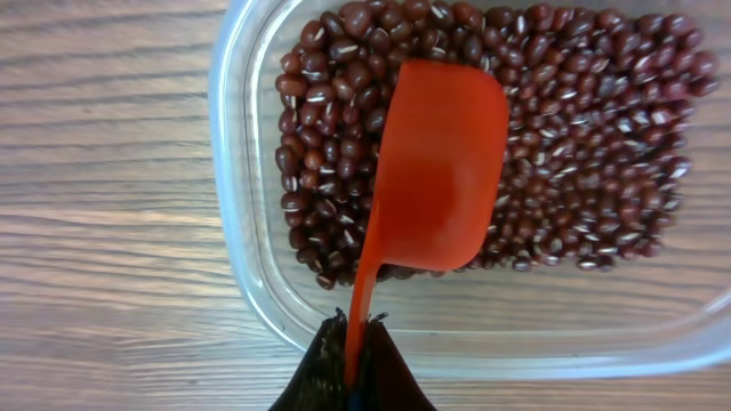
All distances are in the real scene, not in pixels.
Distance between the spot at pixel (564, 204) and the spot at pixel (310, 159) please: Roughly 9.6cm.
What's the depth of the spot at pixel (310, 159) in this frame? That's 12.2cm.
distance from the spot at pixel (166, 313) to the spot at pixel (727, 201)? Somewhere around 27.5cm.
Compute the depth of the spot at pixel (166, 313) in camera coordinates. Roughly 19.1cm from the viewpoint.
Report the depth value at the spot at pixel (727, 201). Close to 16.8cm.
